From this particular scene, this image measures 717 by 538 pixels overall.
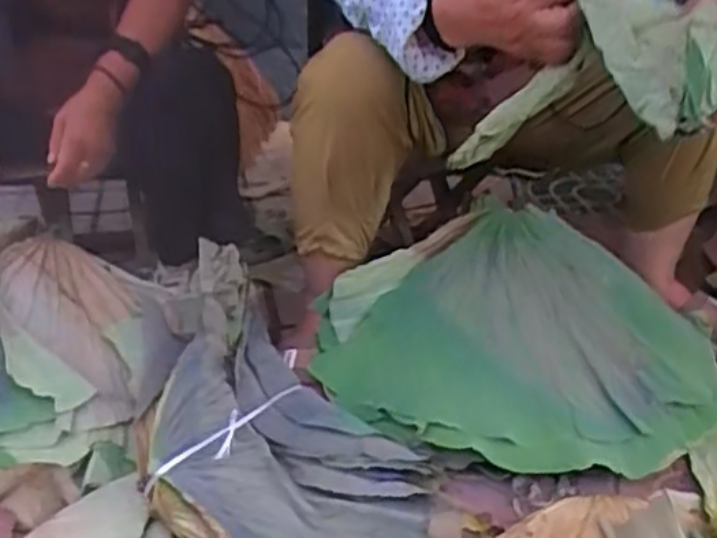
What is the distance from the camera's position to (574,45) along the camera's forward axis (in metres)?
0.81

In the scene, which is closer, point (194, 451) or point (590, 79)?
point (194, 451)

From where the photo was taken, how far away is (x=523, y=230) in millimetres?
1195

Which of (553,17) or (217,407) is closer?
(553,17)

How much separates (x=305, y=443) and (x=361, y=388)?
5.83 inches

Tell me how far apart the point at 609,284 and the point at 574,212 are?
0.77 meters

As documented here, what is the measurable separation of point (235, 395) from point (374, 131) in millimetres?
369

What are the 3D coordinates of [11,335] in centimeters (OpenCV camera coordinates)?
(-45.5, 8.7, 109.9)

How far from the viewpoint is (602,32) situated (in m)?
0.74

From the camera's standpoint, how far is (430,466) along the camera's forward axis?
1.01 m

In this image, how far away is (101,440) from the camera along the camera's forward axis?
1012mm

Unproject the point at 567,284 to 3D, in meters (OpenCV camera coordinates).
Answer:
(0.293, 0.022, 1.170)

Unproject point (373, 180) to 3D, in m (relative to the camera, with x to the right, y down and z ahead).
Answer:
(0.019, -0.112, 1.065)

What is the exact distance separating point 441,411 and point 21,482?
1.664 feet

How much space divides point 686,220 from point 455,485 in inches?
22.36

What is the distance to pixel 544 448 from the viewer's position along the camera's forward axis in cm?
98.5

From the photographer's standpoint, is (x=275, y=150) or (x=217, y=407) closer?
(x=217, y=407)

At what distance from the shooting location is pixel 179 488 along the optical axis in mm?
944

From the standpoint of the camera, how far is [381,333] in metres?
1.16

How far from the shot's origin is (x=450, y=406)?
1078mm

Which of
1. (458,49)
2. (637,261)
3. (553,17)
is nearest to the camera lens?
(553,17)

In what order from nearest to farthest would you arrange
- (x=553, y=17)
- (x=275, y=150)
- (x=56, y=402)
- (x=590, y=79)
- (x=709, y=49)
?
(x=709, y=49) → (x=553, y=17) → (x=56, y=402) → (x=590, y=79) → (x=275, y=150)
